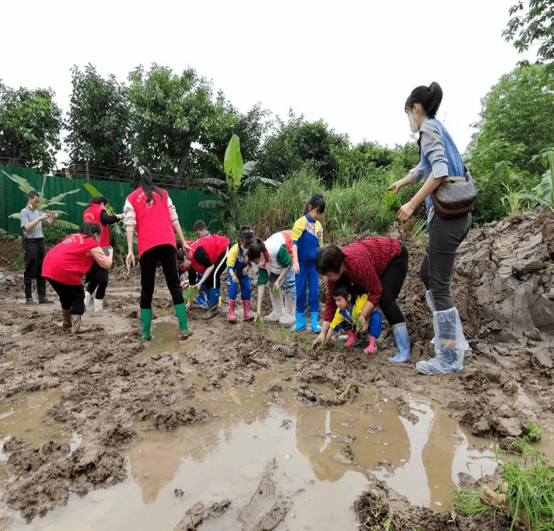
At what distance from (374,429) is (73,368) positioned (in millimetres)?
2454

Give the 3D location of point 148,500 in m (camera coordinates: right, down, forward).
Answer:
(-0.55, 1.01, 1.73)

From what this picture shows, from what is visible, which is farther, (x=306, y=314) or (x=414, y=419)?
(x=306, y=314)

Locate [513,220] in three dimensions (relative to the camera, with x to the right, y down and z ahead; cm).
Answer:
(277, -52, 473)

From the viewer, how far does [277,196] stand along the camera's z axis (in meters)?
10.0

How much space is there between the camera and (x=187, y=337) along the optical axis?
4340mm

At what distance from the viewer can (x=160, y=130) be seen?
1534 cm

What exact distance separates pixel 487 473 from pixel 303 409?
3.55 ft

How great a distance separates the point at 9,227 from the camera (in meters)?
9.90

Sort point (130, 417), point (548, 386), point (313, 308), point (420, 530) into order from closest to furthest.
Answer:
point (420, 530) → point (130, 417) → point (548, 386) → point (313, 308)

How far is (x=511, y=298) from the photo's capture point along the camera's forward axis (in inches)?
148

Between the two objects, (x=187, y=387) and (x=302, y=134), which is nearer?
(x=187, y=387)

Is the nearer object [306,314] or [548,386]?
[548,386]

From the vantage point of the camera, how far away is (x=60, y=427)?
2.37m

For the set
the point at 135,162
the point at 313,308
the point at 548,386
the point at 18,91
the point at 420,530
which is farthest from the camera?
the point at 135,162

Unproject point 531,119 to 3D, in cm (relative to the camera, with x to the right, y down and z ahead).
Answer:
(1145, -658, 1819)

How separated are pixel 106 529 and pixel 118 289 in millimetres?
6862

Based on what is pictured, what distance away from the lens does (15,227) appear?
998 centimetres

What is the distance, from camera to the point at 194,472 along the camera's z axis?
6.31 ft

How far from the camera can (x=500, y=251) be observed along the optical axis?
166 inches

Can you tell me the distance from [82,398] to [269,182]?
978 cm

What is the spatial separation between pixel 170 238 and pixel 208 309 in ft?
6.07

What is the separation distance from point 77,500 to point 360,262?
8.13ft
